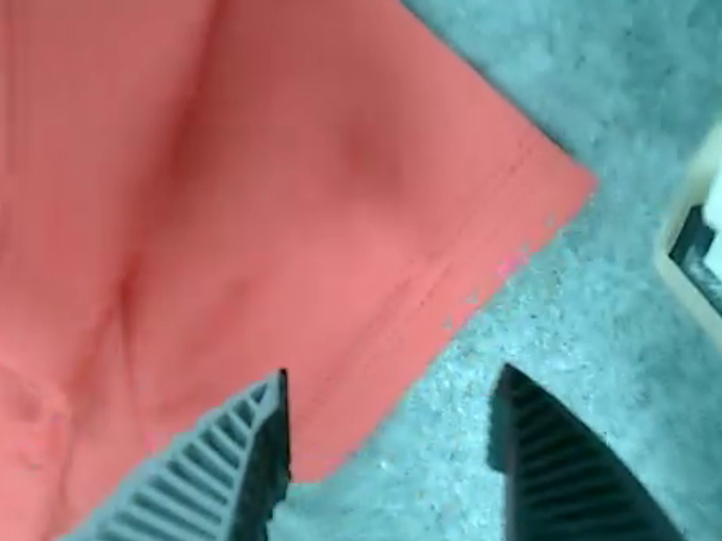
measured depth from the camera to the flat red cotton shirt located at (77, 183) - 0.16 m
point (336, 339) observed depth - 0.18 m
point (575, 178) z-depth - 0.16 m
